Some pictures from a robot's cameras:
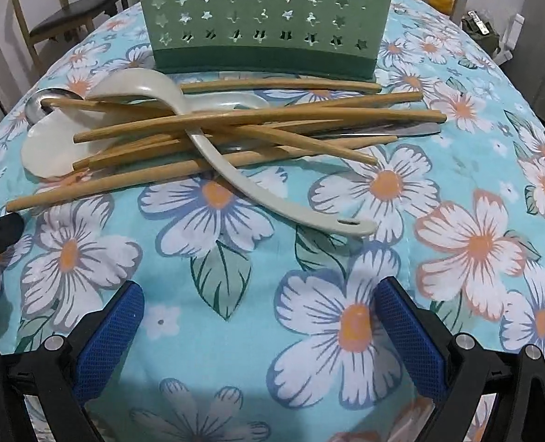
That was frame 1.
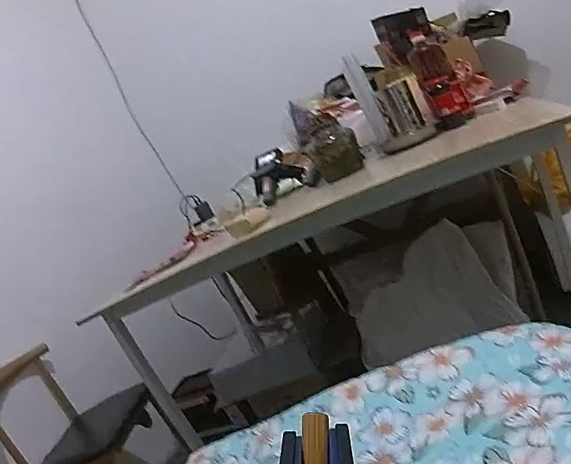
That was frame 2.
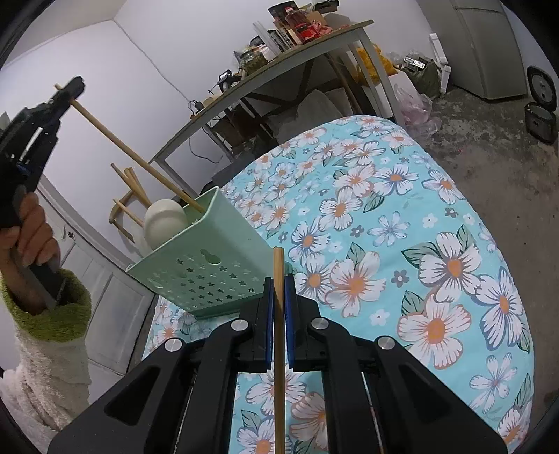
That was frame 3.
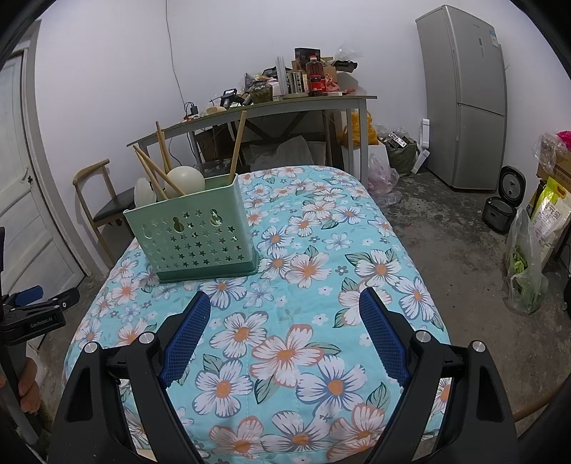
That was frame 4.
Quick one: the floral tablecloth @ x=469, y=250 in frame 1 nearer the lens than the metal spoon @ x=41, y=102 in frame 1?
yes
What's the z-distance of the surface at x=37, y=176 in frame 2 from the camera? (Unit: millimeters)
1805 mm
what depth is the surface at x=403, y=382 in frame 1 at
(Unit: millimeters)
95 mm
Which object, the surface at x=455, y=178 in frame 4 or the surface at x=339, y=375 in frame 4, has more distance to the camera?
the surface at x=455, y=178 in frame 4
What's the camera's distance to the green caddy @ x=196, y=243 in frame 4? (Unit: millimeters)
303 mm
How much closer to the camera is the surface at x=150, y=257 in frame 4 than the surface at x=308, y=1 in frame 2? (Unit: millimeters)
1704 mm
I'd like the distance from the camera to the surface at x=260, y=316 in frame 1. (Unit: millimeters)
107 mm
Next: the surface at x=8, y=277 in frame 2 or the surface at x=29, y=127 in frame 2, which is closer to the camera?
the surface at x=8, y=277 in frame 2
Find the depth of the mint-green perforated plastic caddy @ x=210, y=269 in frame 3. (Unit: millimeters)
221 mm
